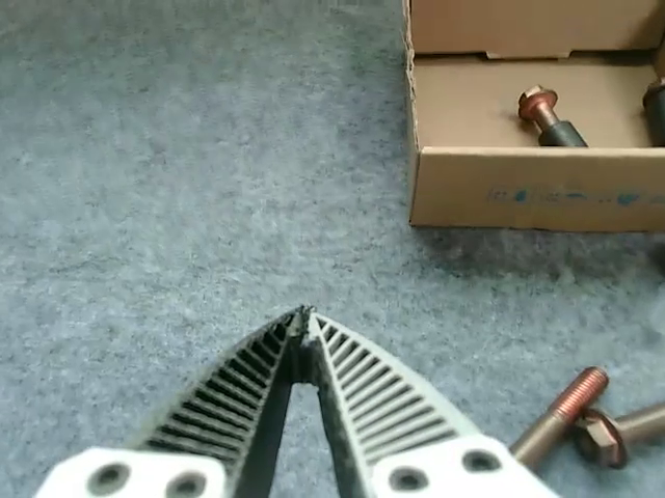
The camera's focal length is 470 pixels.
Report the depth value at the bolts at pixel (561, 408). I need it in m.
About 0.172 meters from the camera.
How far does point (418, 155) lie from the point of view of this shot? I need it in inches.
Roughly 7.5 inches from the viewpoint.
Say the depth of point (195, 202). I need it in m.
Roughly 0.251 meters from the viewpoint.
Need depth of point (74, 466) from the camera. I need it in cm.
Maybe 7.3 centimeters.
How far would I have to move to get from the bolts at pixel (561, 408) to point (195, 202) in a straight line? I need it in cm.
About 19.4 centimeters, straight-line.
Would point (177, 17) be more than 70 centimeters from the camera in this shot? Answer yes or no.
no
